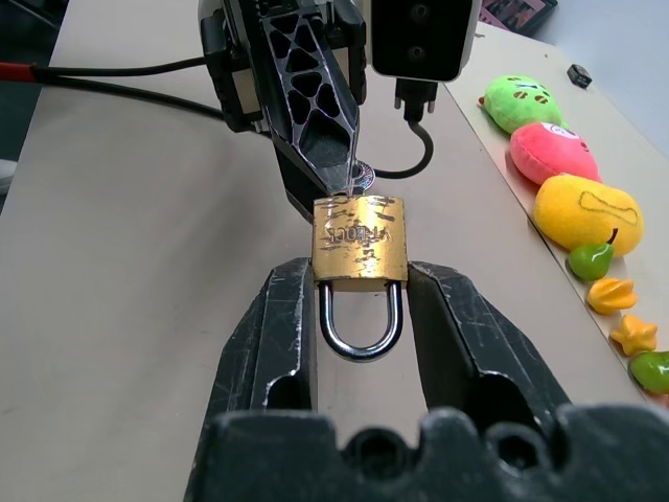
> Am I right that pixel (480, 358) is closer to the camera than the brass padlock at (361, 237), or not?
(A) No
(B) Yes
B
> Am I right that pixel (319, 56) is closer to the camera than pixel (407, 118), or not?
(A) No
(B) Yes
B
> Am I right that pixel (174, 346) is closer to the camera than pixel (335, 40), or not?
(A) No
(B) Yes
A
